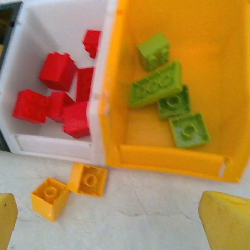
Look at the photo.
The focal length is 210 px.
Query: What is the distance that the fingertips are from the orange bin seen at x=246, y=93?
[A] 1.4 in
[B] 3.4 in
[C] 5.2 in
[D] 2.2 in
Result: C
